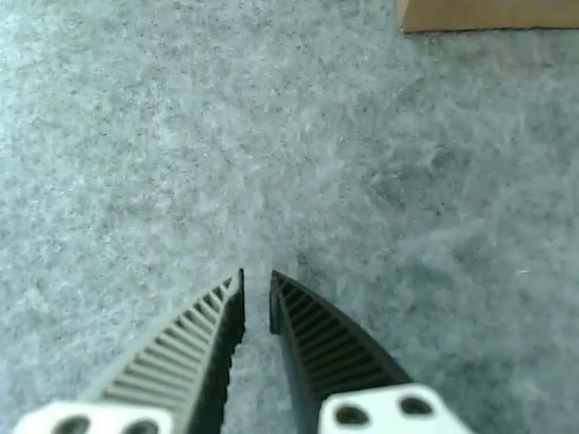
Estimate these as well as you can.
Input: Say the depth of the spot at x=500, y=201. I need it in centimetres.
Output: 15.2 cm.
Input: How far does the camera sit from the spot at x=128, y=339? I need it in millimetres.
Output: 152 mm.
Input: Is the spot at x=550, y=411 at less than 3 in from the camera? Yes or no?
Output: No.
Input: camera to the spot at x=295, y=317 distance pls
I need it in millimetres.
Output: 110 mm.
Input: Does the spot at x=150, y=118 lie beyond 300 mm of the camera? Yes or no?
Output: No.
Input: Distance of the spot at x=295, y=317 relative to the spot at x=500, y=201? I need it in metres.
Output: 0.093 m.
